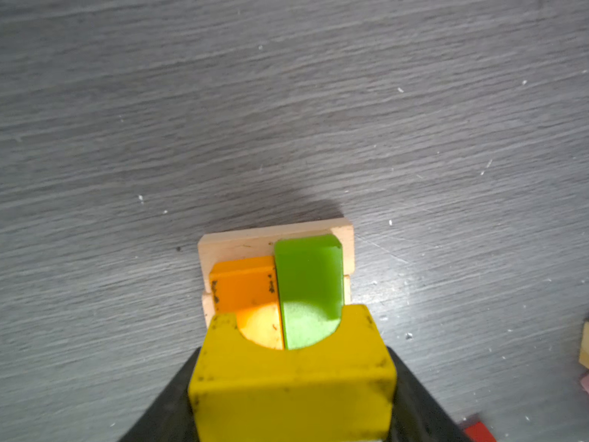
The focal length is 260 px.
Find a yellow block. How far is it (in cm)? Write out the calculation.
Position in the image: (314, 394)
Endpoints: (189, 385), (395, 369)
Span in the image = √((395 − 189)² + (385 − 369)²) = 207 px
Real span ≈ 5.6 cm
Depth = focal length × real span / span in the image = 260 × 5.6 / 207 = 7.0 cm
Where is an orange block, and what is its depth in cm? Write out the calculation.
Position in the image: (243, 280)
Endpoints: (215, 310), (279, 302)
Span in the image = √((279 − 215)² + (310 − 302)²) = 64 px
Real span ≈ 2.8 cm
Depth = focal length × real span / span in the image = 260 × 2.8 / 64 = 11.4 cm
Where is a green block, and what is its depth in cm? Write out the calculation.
Position in the image: (309, 258)
Endpoints: (279, 295), (343, 288)
Span in the image = √((343 − 279)² + (295 − 288)²) = 64 px
Real span ≈ 2.8 cm
Depth = focal length × real span / span in the image = 260 × 2.8 / 64 = 11.4 cm
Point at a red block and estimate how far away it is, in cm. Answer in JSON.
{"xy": [484, 437], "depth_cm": 17.1}
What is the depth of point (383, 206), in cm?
13.7
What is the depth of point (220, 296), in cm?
10.8
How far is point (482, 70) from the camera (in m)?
0.126
